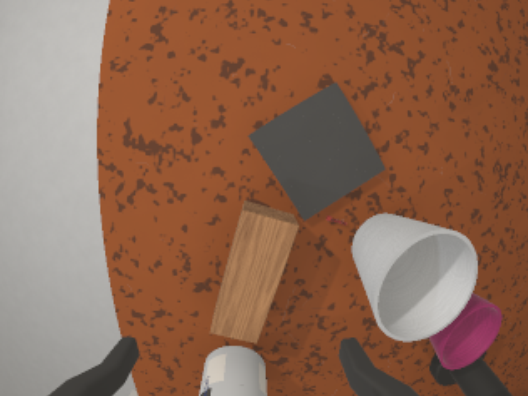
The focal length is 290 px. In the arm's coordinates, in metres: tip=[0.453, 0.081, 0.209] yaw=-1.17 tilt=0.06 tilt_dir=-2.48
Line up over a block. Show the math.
Block: at (253, 271)
Going straight down, the gripper lands at: (243, 251)
Gap right in the image ≈ 0.007 m
Gap up in the image ≈ -0.016 m
Image right, in the arm's axes = (cos(yaw), sin(yaw)) = (cos(-1.17), sin(-1.17)) = (0.390, -0.921)
Image up, in the arm's axes = (-sin(yaw), cos(yaw)) = (0.921, 0.390)
Move = gap right × image right + gap up × image up = 0.007 × (0.390, -0.921) + (-0.016) × (0.921, 0.390) = (-0.012, -0.013) m
New position = tip + move = (0.453, 0.081) + (-0.012, -0.013) = (0.441, 0.068) m
Distance to move = √((-0.012)² + (-0.013)²) = 0.018 m
Already lined up (within 0.02 m)? 0.018 < 0.02, so yes
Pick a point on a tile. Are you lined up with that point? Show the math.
Tile: at (318, 151)
Going straight down, the gripper lands at: (243, 251)
Gap right in the image ≈ 0.060 m
Gap up in the image ≈ 0.073 m
Image right, in the arm's axes = (cos(yaw), sin(yaw)) = (cos(-1.17), sin(-1.17)) = (0.390, -0.921)
Image up, in the arm's axes = (-sin(yaw), cos(yaw)) = (0.921, 0.390)
Move = gap right × image right + gap up × image up = 0.060 × (0.390, -0.921) + 0.073 × (0.921, 0.390) = (0.091, -0.027) m
New position = tip + move = (0.453, 0.081) + (0.091, -0.027) = (0.544, 0.054) m
Distance to move = √(0.091² + (-0.027)²) = 0.095 m
Lined up (within 0.02 m)? 0.095 ≥ 0.02, so no
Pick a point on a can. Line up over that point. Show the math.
Can: at (233, 390)
Going straight down, the gripper lands at: (243, 251)
Gap right in the image ≈ -0.012 m
Gap up in the image ≈ -0.116 m
Image right, in the arm's axes = (cos(yaw), sin(yaw)) = (cos(-1.17), sin(-1.17)) = (0.390, -0.921)
Image up, in the arm's axes = (-sin(yaw), cos(yaw)) = (0.921, 0.390)
Move = gap right × image right + gap up × image up = -0.012 × (0.390, -0.921) + (-0.116) × (0.921, 0.390) = (-0.112, -0.034) m
New position = tip + move = (0.453, 0.081) + (-0.112, -0.034) = (0.341, 0.047) m
Distance to move = √((-0.112)² + (-0.034)²) = 0.117 m
Already lined up (within 0.02 m)? 0.117 ≥ 0.02, so no
